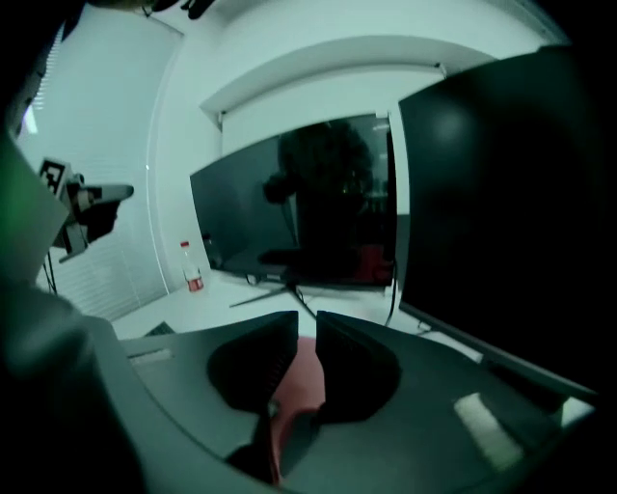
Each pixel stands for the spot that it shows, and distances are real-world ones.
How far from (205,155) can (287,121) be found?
1.762ft

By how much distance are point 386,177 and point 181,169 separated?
2.983ft

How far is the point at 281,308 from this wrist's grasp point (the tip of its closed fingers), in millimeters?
355

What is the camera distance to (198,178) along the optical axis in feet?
1.319

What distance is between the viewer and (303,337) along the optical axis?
0.981ft

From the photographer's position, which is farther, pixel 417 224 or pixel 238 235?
pixel 238 235

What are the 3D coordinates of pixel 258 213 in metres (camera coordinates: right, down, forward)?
(-0.124, -0.073, 0.355)

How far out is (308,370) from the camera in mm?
218

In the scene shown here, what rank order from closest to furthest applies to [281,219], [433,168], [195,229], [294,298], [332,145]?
[433,168], [332,145], [281,219], [294,298], [195,229]

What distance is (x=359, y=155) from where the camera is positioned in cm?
24.2

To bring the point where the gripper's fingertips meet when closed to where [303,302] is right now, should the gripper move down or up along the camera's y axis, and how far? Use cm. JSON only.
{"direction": "down", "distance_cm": 12.4}

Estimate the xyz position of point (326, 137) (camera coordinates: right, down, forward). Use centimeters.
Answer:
(3.7, -20.8, 25.1)

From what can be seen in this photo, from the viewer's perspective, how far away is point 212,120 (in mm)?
676

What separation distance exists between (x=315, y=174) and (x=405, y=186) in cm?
42.6

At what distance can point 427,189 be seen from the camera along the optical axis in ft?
0.478

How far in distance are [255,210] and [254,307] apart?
0.996 feet

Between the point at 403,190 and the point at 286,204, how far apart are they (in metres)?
0.470

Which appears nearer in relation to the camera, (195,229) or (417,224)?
(417,224)

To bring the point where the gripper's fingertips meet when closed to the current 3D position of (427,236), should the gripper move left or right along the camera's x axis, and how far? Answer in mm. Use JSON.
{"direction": "right", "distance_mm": 160}

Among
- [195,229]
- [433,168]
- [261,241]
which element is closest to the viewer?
[433,168]

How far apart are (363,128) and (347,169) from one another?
3.40 inches

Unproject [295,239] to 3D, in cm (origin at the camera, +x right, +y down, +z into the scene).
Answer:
(-2.9, -0.6, 34.1)

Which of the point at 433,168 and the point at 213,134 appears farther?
the point at 213,134

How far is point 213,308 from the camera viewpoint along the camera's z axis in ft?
1.402

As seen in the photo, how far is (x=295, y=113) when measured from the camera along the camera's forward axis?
0.553m

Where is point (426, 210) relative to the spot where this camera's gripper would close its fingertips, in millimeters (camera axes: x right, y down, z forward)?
(157, -93, 46)

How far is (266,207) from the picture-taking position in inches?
13.47
